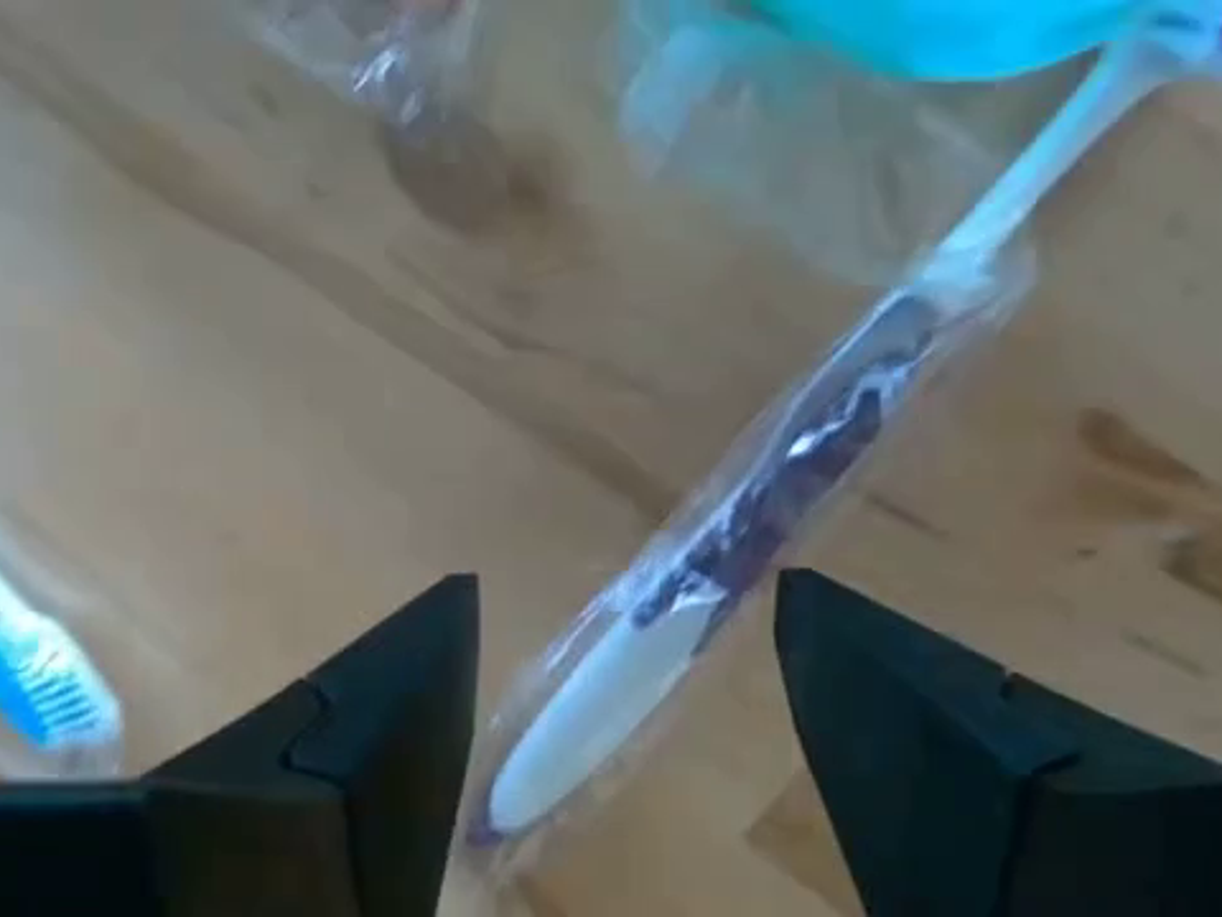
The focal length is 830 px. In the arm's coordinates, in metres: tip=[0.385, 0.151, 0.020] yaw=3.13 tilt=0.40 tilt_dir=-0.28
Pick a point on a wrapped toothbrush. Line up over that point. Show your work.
Wrapped toothbrush: pixel (754, 551)
Going straight down, the gripper lands at: (685, 543)
Error right in the image ≈ 0.011 m
Error up in the image ≈ -0.001 m
Image right, in the arm's axes = (cos(yaw), sin(yaw)) = (cos(3.13), sin(3.13)) = (-1.000, 0.012)
Image up, in the arm's axes = (-sin(yaw), cos(yaw)) = (-0.012, -1.000)
Move = error right × image right + error up × image up = 0.011 × (-1.000, 0.012) + (-0.001) × (-0.012, -1.000) = (-0.011, 0.001) m
Target = tip + move = (0.385, 0.151) + (-0.011, 0.001) = (0.374, 0.152) m
Length of the move = √((-0.011)² + 0.001²) = 0.011 m
Lined up before moving (within 0.02 m)? 0.011 < 0.02, so yes
